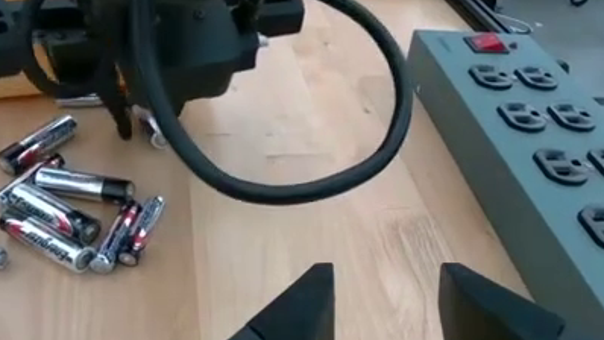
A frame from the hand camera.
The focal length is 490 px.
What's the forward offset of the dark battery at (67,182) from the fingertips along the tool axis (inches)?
about 5.9 in
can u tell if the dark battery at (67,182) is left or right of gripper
left
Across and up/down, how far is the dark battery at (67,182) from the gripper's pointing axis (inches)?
left 6.2 in / down 1.1 in
